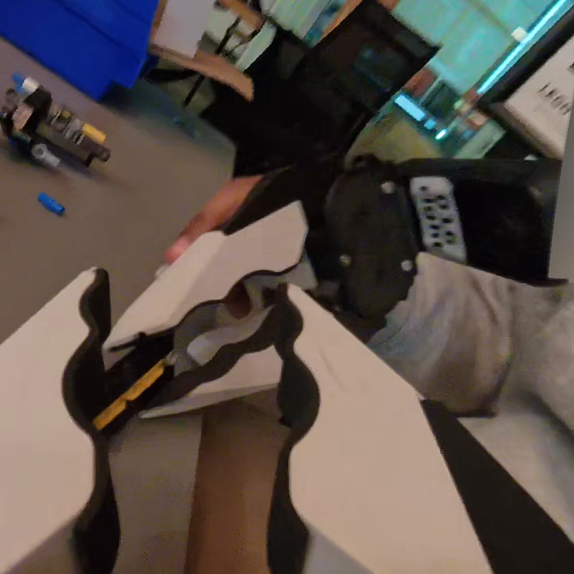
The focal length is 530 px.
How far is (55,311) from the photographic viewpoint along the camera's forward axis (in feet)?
0.352

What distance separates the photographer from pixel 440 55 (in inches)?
217.11

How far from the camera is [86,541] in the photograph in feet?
0.209

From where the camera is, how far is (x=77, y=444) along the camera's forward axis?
0.076m

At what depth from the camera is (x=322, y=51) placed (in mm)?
2429

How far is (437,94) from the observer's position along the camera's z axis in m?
5.093

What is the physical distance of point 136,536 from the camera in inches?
6.58
